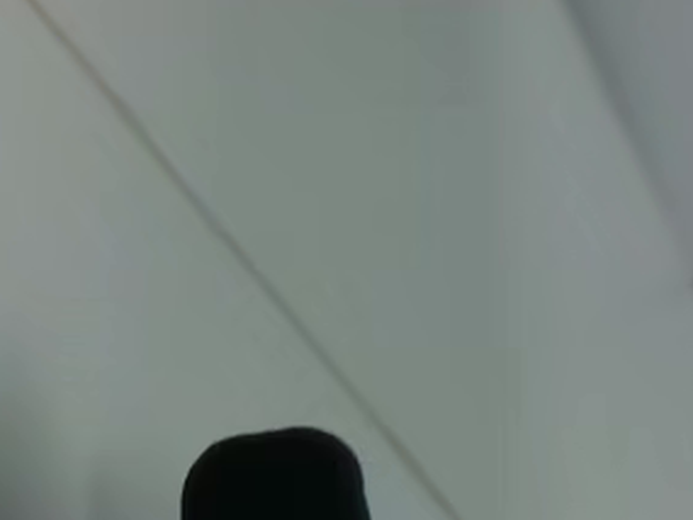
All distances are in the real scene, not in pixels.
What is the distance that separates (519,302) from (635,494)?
14.0cm

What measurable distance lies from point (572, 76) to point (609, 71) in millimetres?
98

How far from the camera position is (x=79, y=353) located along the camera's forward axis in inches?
11.06

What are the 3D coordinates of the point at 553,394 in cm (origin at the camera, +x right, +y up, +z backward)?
(8.6, -5.7, -62.7)

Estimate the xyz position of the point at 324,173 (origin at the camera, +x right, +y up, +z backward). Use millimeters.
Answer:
(-7, 26, -457)

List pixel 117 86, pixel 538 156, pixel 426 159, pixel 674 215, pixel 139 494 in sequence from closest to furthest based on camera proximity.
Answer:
pixel 139 494
pixel 117 86
pixel 426 159
pixel 538 156
pixel 674 215

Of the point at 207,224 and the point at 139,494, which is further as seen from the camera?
the point at 207,224

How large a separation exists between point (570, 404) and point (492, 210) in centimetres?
9.0

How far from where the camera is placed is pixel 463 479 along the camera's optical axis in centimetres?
47.9

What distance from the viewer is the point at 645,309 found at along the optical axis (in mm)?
906

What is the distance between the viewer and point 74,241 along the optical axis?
29.7 cm

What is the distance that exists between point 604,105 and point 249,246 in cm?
68.8

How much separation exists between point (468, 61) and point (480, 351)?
19.3 cm

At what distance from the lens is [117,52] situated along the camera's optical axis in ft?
1.143

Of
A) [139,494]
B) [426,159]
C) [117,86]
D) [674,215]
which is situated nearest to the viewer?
[139,494]

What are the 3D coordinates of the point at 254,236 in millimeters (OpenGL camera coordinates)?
(-24, 6, -386)

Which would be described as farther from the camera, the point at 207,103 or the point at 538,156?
the point at 538,156

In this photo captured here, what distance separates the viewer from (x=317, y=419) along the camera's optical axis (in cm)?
38.3

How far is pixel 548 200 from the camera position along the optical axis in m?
0.760

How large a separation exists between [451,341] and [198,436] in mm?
215

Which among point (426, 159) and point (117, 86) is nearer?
point (117, 86)

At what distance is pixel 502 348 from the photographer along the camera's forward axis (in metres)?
0.577

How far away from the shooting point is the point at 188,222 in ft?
1.160
